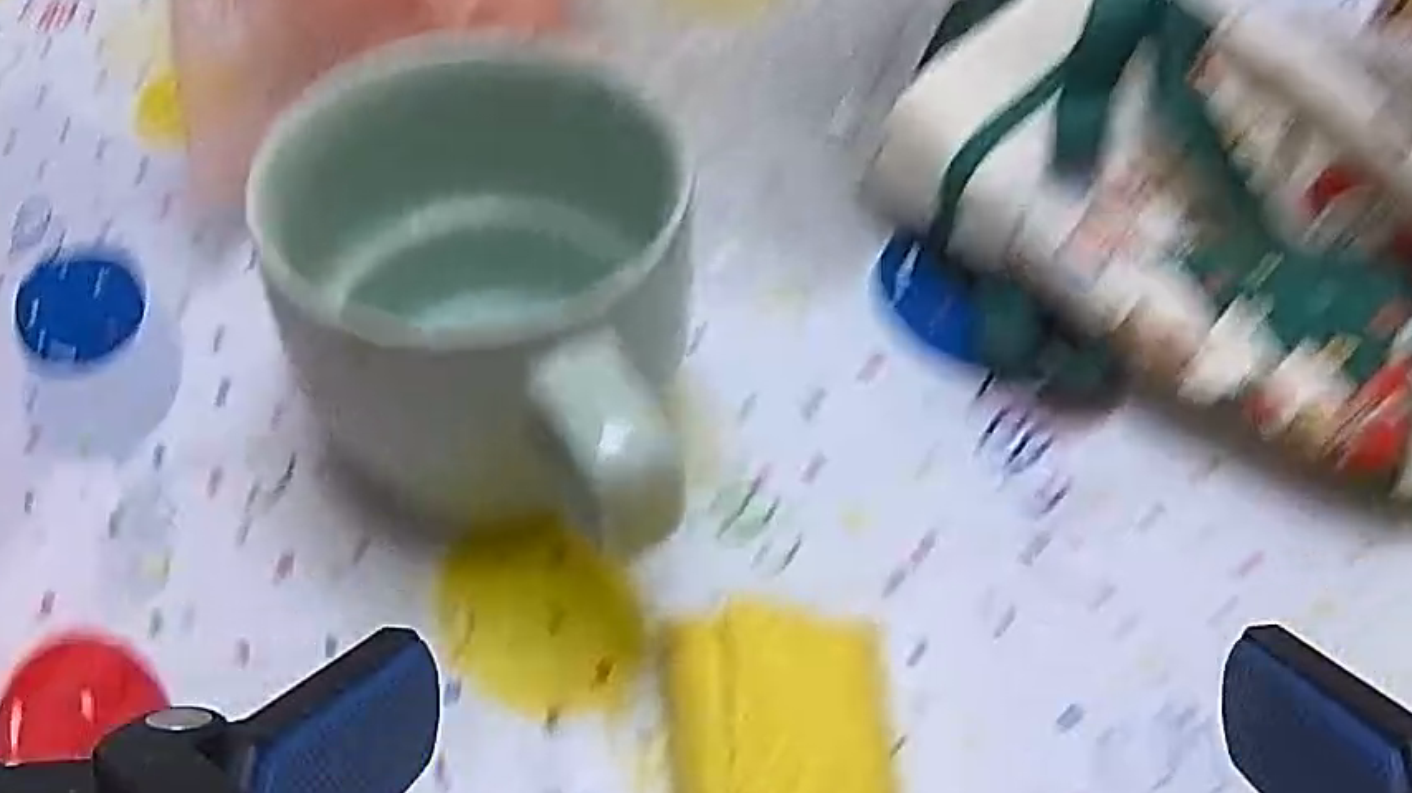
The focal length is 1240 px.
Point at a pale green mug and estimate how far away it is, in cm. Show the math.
Pixel: (473, 208)
Edges: (469, 37), (469, 526)
Apparent size = 526 − 37 = 489 px
Physical size ≈ 10.2 cm
Depth = focal length × physical size / apparent size = 1240 × 10.2 / 489 = 25.9 cm
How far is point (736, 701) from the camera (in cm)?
21.7
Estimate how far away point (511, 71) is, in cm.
25.1
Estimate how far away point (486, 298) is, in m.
0.275
